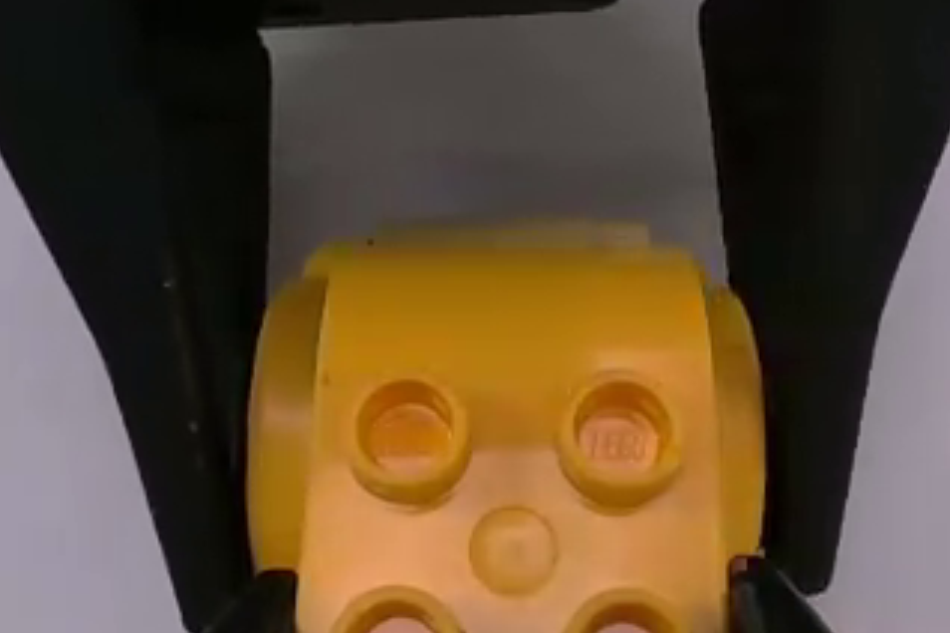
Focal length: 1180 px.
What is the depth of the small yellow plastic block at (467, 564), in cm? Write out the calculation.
Physical size ≈ 3.8 cm
Edges: (261, 564), (724, 564)
Size in the image = 724 − 261 = 463 px
Depth = focal length × physical size ÷ size in the image = 1180 × 3.8 ÷ 463 = 9.7 cm
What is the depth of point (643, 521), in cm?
8.8
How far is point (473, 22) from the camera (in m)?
0.19
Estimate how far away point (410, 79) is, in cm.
18.5
